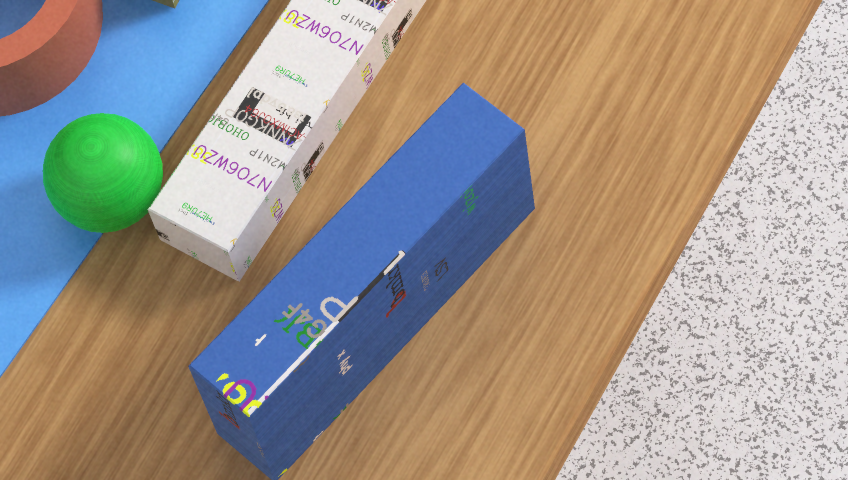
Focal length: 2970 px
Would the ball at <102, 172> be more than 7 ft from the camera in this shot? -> no
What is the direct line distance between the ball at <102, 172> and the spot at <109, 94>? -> A string stretched from the ball at <102, 172> to the spot at <109, 94> would measure 0.3 ft.
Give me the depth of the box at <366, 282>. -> The box at <366, 282> has a depth from the camera of 4.3 ft.
